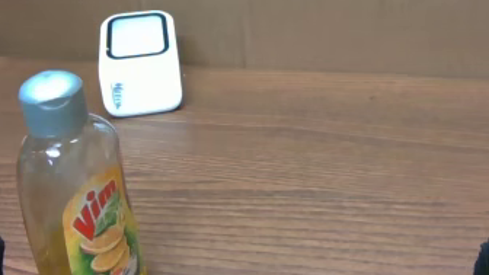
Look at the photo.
Query: Would the hand remain short of the yellow bottle following a 51 mm forward move along its axis? True or false?
Result: True.
Query: Operator check: the yellow bottle left or right of TCP?
Result: left
